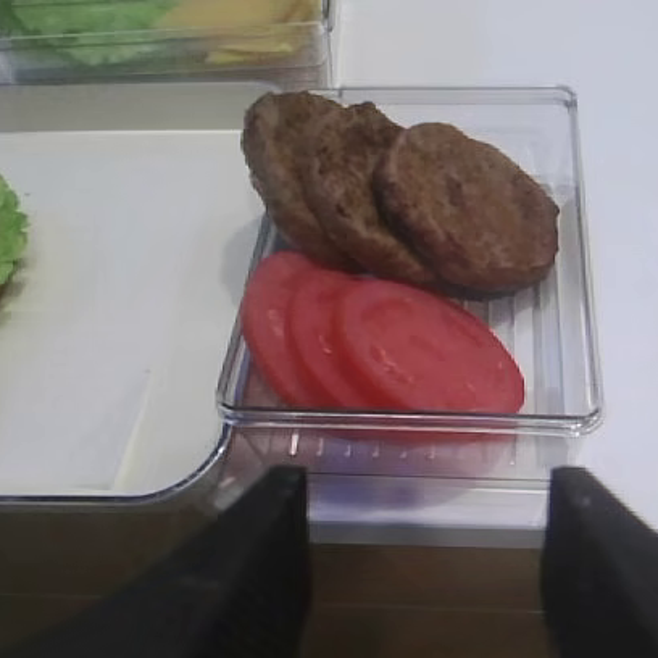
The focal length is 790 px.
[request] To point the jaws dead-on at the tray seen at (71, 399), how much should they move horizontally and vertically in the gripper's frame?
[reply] left 0.149 m and down 0.063 m
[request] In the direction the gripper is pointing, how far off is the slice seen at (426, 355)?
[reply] about 0.182 m
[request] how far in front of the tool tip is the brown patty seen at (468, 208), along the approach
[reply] about 0.247 m
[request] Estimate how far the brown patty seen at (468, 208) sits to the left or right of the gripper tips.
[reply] right 0.019 m
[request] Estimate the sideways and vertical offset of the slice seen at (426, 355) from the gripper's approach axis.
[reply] right 0.001 m and down 0.034 m
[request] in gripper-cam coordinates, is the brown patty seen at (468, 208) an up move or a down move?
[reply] up
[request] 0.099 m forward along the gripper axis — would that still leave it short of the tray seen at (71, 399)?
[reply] yes
